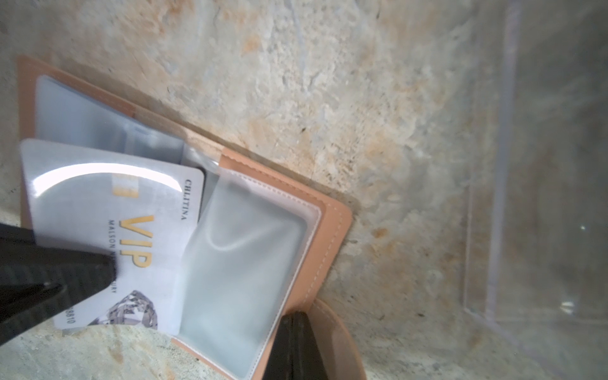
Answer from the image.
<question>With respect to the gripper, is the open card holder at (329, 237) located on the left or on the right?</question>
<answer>Right.</answer>
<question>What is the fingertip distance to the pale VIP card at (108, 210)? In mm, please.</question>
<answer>92 millimetres.</answer>
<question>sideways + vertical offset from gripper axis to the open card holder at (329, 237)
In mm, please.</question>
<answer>Right 14 millimetres, up 35 millimetres.</answer>
